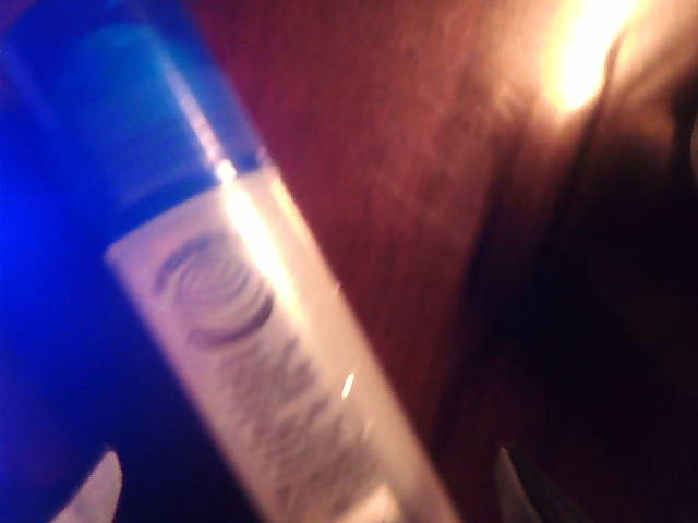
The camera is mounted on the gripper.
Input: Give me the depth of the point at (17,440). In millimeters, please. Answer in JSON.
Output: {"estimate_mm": 119}
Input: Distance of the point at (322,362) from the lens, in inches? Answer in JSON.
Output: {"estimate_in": 3.9}
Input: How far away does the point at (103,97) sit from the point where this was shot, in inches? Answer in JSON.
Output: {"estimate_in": 3.5}
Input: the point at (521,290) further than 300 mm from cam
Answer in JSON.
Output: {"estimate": false}
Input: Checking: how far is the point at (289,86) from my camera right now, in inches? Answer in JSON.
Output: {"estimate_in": 5.2}
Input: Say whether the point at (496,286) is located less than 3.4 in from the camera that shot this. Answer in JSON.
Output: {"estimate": false}
